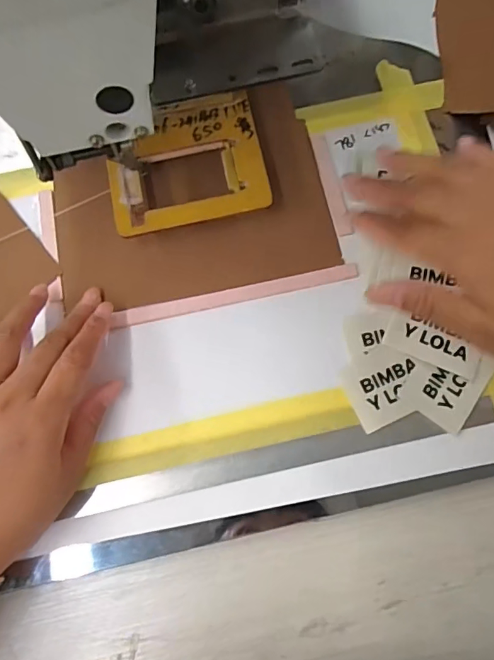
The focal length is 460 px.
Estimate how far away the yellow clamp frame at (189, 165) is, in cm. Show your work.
Edge pixels: (108, 181), (261, 147)
True size ≈ 10.8 cm
Apparent size = √((261 − 108)² + (181 − 147)²) = 157 px
Depth = focal length × true size ÷ apparent size = 460 × 10.8 ÷ 157 = 31.6 cm
